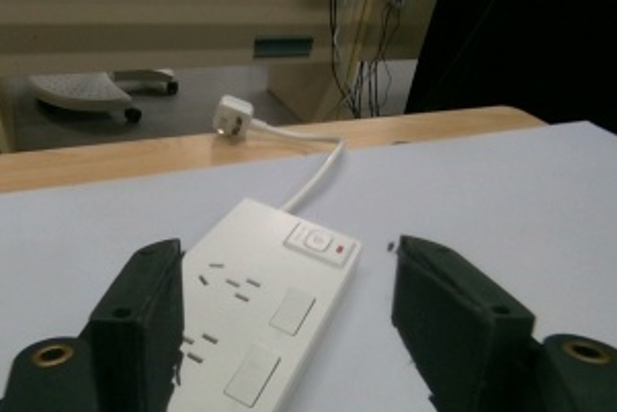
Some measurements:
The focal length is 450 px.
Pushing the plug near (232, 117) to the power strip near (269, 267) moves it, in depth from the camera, closer
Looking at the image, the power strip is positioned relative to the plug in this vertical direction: down.
